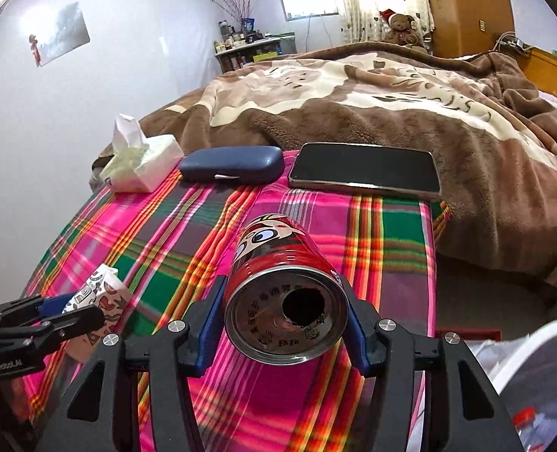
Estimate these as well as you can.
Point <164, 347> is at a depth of 0.063 metres.
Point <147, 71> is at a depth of 1.213 metres.
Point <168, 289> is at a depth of 0.181 metres.
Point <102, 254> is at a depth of 0.232 metres.
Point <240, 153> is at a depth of 0.277 metres.
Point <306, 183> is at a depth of 0.234 metres.
